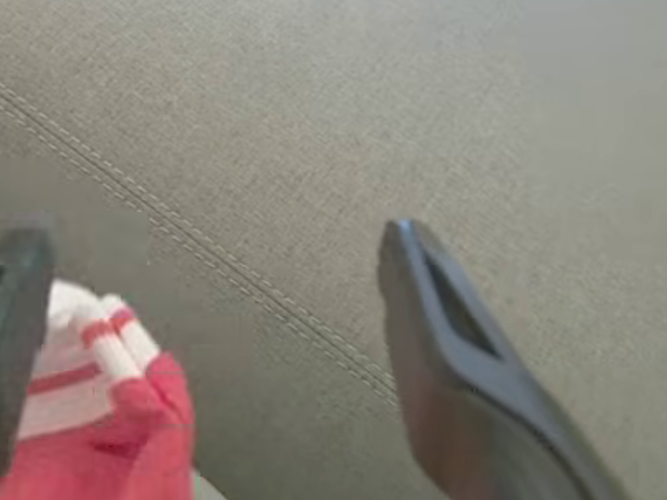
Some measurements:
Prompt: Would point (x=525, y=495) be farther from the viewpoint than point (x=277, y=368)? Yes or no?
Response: no

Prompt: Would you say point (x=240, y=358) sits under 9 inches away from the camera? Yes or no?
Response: no

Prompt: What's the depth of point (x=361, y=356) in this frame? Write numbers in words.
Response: fifteen inches

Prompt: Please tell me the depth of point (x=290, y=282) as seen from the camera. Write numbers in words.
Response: fifteen inches

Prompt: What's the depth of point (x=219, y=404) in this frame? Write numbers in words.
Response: fifteen inches

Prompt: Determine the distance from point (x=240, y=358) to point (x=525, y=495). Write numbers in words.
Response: twelve inches

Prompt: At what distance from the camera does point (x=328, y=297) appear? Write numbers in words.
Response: fifteen inches

